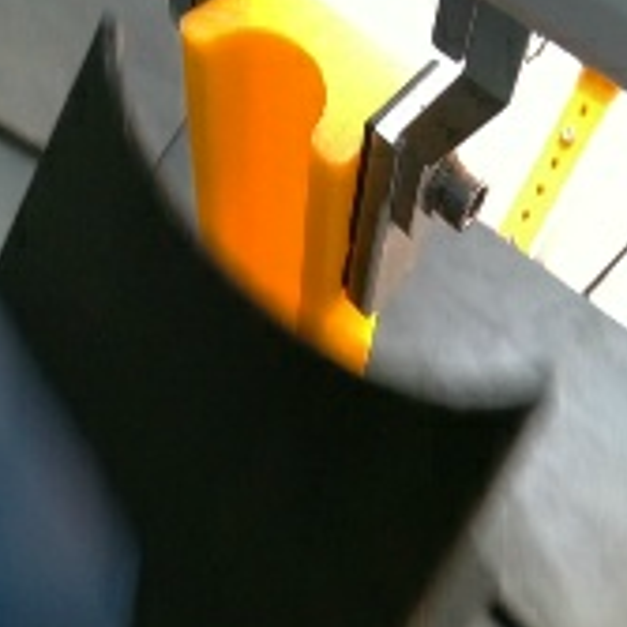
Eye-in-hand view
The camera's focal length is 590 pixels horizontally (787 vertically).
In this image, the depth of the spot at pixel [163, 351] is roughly 12cm.
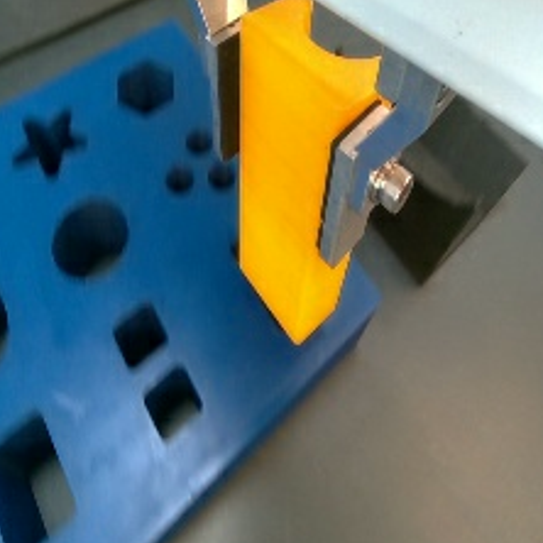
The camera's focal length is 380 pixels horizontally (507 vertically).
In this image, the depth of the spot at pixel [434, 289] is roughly 28cm.
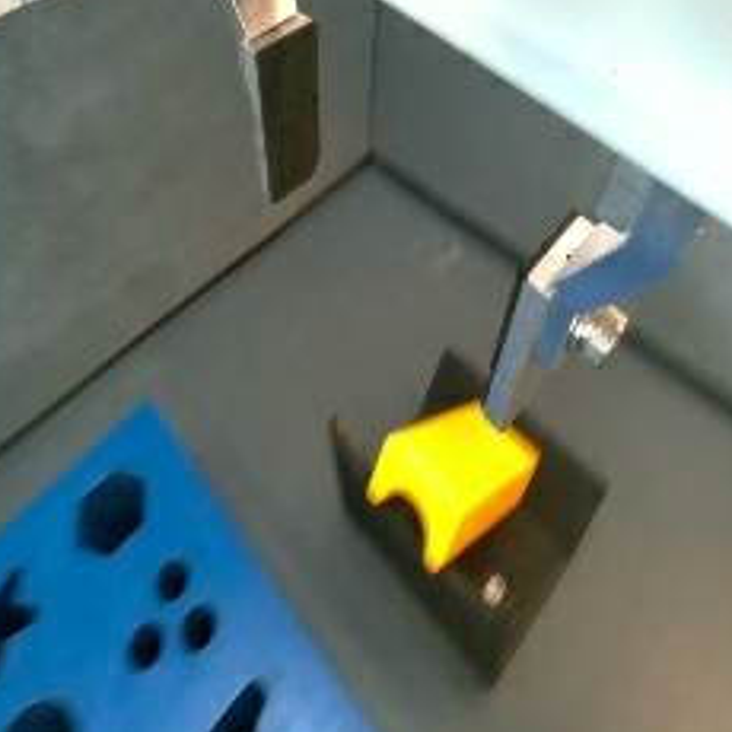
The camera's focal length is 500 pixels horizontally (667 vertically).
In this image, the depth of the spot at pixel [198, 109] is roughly 44cm.
